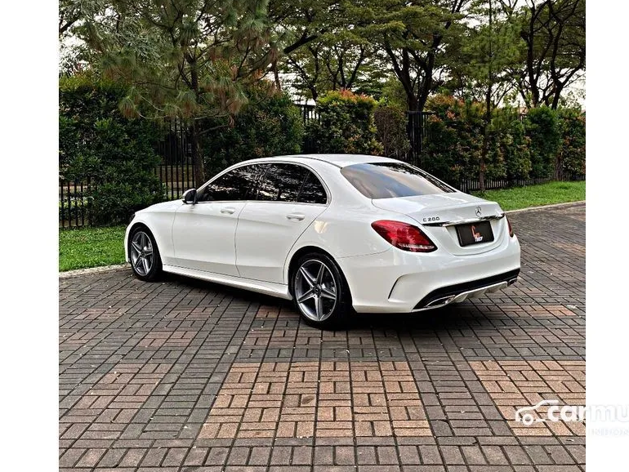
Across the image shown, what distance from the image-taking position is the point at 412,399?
4.28m

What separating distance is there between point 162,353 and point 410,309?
83.1 inches

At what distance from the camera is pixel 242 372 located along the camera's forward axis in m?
4.85

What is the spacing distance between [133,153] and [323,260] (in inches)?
333

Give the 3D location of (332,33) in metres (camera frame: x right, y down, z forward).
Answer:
(0.68, -7.44, 23.59)

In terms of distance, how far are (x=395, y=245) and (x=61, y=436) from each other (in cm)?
290

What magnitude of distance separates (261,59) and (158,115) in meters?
2.37

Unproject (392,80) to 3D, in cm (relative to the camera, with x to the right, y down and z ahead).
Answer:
(483, -962, 3959)

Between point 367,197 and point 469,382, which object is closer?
point 469,382

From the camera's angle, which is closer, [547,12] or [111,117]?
[111,117]

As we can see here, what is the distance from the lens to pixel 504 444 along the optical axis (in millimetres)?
3596

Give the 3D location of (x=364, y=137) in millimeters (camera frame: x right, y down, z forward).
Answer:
(1360, -2664, 17319)

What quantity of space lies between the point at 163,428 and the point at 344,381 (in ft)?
4.47

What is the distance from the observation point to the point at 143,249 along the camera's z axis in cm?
830

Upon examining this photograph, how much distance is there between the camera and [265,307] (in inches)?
272

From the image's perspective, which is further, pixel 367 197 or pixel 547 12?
pixel 547 12

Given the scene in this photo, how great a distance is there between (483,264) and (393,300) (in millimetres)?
917

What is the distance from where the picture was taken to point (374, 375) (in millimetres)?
4771

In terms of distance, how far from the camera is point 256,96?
14106mm

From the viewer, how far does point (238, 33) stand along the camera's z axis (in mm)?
11698

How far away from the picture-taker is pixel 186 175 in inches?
564

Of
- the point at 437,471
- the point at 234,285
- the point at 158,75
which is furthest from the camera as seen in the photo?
the point at 158,75

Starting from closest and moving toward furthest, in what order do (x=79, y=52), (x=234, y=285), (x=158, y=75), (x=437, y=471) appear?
(x=437, y=471), (x=234, y=285), (x=158, y=75), (x=79, y=52)
